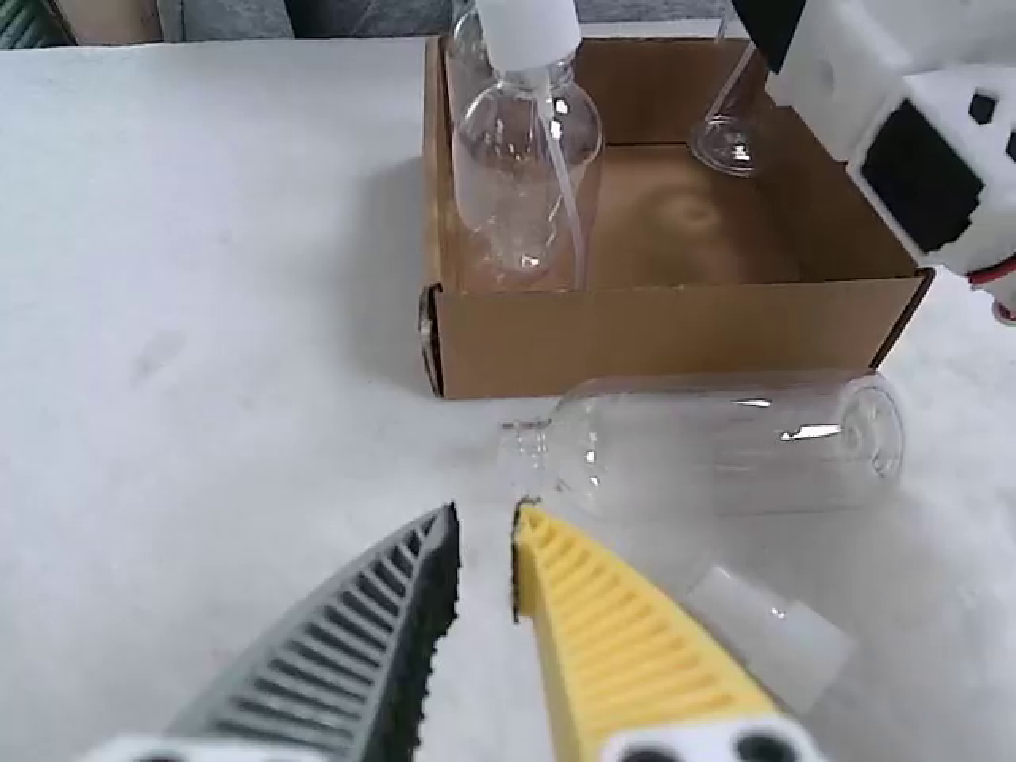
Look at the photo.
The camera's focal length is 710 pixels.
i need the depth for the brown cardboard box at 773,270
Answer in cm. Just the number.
29.6
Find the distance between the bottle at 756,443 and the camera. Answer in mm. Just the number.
233
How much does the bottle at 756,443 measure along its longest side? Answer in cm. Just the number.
13.1
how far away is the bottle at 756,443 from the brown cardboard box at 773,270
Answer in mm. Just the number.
96
